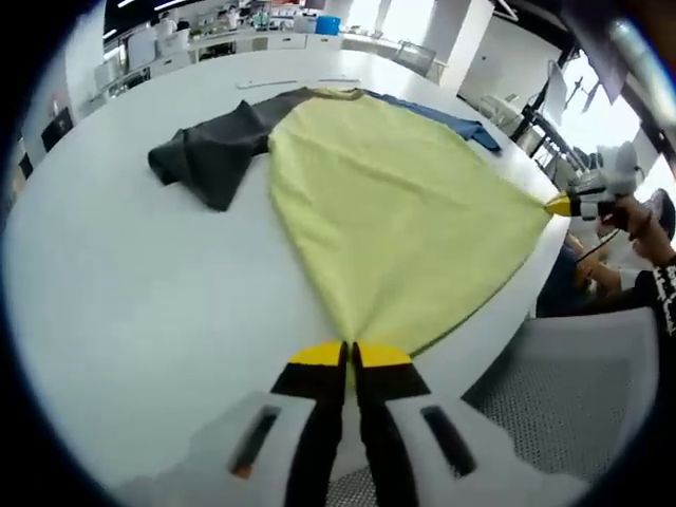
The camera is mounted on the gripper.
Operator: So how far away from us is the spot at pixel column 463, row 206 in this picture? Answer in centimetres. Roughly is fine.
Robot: 24 centimeters.
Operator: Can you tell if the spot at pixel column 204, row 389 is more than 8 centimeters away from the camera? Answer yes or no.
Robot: Yes.
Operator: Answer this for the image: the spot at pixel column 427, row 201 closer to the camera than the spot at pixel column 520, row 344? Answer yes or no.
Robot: No.
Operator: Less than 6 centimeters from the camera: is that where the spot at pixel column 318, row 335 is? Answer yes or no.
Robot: No.
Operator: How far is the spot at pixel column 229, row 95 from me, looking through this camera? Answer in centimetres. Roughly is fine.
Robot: 31 centimeters.
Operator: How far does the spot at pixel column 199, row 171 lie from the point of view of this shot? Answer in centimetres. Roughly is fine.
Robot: 18 centimeters.
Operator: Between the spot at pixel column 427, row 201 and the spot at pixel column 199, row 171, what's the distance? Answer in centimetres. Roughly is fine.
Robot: 24 centimeters.
